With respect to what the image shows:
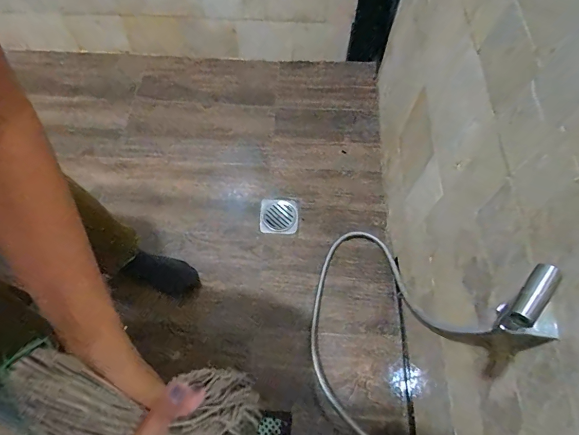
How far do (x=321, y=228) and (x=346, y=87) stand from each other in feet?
2.058

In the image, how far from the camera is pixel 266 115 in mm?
1270

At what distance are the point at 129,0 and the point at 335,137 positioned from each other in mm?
832

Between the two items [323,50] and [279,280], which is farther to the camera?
[323,50]

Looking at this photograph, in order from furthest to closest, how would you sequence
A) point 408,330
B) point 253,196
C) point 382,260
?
point 253,196 > point 382,260 > point 408,330

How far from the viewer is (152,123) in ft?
4.156

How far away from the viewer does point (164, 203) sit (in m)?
1.085

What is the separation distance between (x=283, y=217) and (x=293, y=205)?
5.1 centimetres

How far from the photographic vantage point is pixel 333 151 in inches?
47.05

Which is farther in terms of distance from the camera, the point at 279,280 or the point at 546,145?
the point at 279,280

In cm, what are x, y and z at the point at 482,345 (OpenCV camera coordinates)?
(28.3, 18.8, 54.5)

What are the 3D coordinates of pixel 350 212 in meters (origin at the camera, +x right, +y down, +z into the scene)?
(0.180, -0.014, 1.089)

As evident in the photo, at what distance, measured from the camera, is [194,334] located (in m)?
0.910

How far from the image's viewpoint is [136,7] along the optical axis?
4.032 ft

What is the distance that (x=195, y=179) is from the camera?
112.9 cm

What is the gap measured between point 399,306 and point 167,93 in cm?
104.7

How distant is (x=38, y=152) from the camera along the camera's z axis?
0.301m

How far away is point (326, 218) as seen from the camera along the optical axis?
1087mm

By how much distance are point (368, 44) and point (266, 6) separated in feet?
1.221

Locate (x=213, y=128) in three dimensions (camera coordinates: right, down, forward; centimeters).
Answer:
(-26.2, -30.3, 124.3)

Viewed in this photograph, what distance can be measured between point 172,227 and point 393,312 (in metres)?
0.644

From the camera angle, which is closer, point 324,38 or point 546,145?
point 546,145

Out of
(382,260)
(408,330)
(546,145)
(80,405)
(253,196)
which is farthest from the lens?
(253,196)
